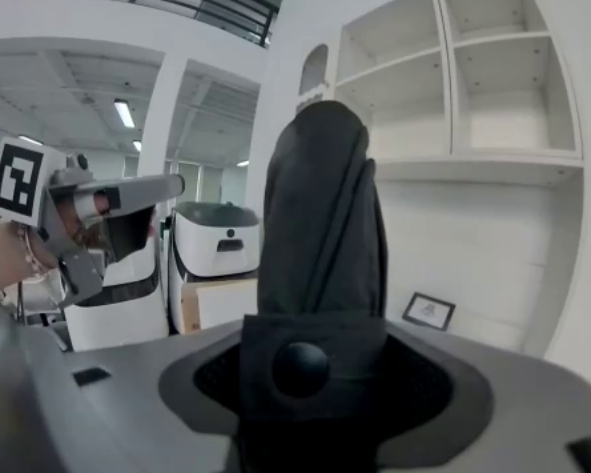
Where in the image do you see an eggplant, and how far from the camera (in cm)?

no eggplant in this image

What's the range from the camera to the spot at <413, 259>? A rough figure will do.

66 cm

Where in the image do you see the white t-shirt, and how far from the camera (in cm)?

white t-shirt not found

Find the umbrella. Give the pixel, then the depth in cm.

<320, 264>, 9 cm

